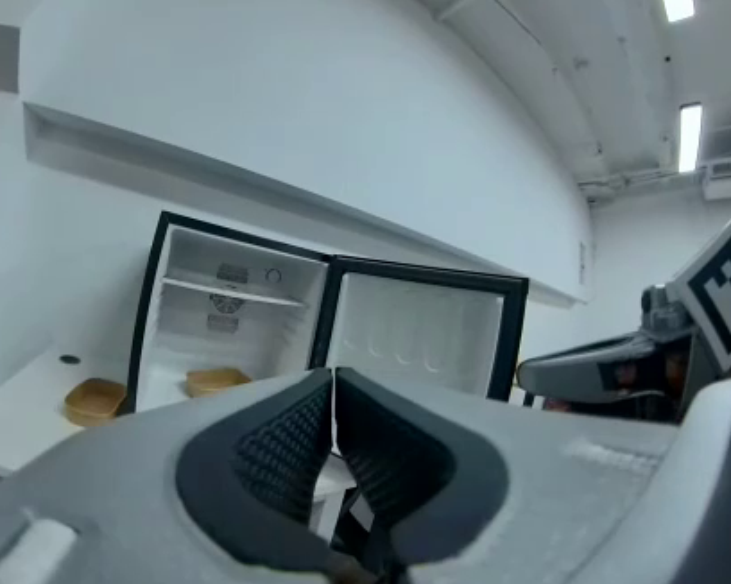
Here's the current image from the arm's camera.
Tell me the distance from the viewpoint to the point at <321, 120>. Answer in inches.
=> 34.6
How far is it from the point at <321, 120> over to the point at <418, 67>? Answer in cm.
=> 81.5
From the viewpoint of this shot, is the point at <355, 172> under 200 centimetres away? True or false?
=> true
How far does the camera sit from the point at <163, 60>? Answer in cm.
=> 51.4
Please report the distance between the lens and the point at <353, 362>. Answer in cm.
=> 60.9
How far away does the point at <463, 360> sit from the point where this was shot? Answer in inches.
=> 20.1
